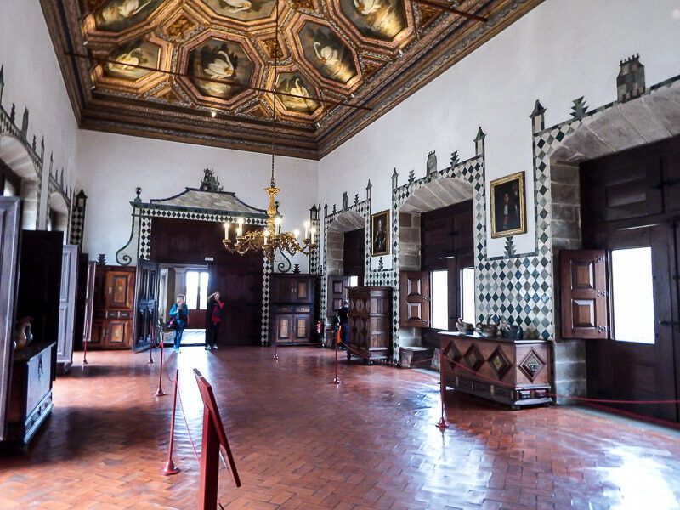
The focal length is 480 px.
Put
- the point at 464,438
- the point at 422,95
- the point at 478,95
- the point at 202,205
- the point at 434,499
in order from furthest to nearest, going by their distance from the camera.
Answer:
the point at 202,205
the point at 422,95
the point at 478,95
the point at 464,438
the point at 434,499

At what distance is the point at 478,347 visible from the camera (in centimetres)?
693

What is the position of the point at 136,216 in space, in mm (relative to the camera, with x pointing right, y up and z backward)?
(-5403, 1026, -12758)

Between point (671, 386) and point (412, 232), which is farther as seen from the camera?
point (412, 232)

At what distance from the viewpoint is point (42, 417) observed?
200 inches

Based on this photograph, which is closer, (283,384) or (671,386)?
(671,386)

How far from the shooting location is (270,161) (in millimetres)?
14367

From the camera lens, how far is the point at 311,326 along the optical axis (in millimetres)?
13992

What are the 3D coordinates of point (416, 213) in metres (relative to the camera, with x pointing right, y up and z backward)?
(1.66, 0.90, -10.46)

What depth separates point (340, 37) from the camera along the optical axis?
32.6 ft

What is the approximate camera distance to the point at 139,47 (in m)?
10.4

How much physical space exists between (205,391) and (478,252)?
6602 mm

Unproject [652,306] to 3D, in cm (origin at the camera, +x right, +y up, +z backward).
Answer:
(387, -64, -595)

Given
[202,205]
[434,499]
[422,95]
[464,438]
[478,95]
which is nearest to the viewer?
[434,499]

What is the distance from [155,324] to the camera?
42.2 ft

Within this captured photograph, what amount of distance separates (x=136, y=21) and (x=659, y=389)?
10.6m

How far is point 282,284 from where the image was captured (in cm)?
1373

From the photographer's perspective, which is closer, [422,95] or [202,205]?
[422,95]

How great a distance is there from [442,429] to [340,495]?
6.82 feet

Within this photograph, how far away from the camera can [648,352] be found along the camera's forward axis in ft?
19.4

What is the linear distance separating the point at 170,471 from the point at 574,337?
5121 mm

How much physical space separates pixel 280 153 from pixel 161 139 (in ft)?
10.9

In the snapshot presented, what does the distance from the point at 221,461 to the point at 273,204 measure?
5145 mm
